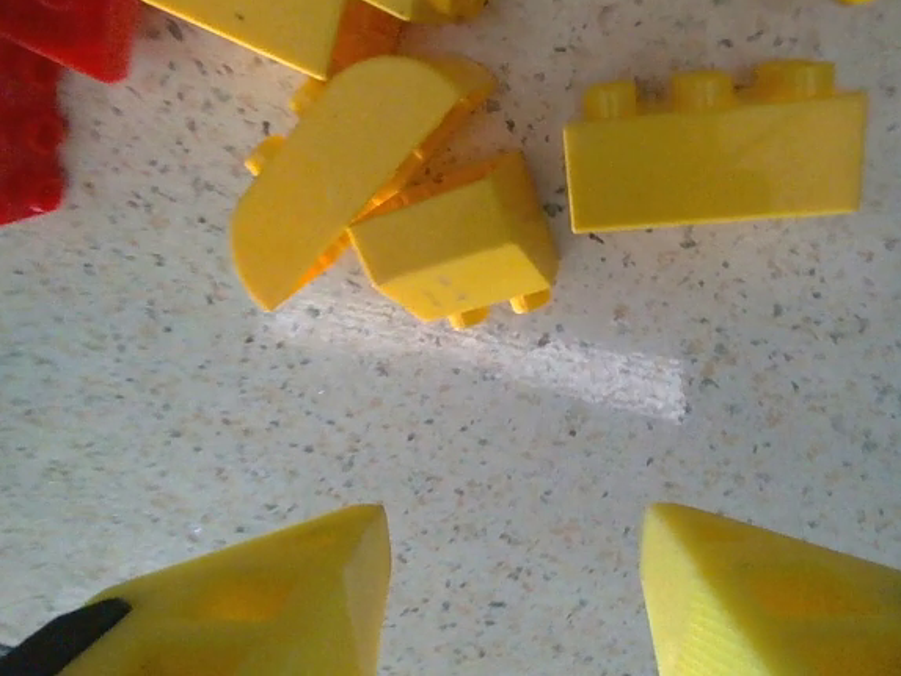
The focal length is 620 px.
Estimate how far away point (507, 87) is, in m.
0.134
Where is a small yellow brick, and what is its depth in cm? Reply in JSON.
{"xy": [455, 245], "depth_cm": 11.7}
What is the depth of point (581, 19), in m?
0.126
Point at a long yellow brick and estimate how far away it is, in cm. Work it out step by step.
Position in the image: (714, 159)
Edges: (563, 155), (866, 132)
Apparent size = √((866 - 563)² + (155 - 132)²) = 304 px
True size ≈ 4.8 cm
Depth = focal length · true size / apparent size = 620 · 4.8 / 304 = 9.8 cm
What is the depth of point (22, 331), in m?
0.188
